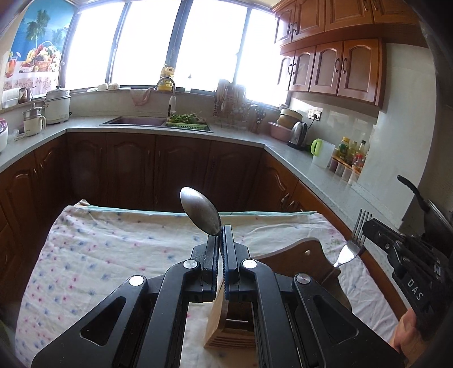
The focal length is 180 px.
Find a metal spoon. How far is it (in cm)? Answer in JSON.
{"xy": [197, 206], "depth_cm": 11.6}
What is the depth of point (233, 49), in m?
1.37
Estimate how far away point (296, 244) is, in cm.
14.4
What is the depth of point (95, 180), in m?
1.06
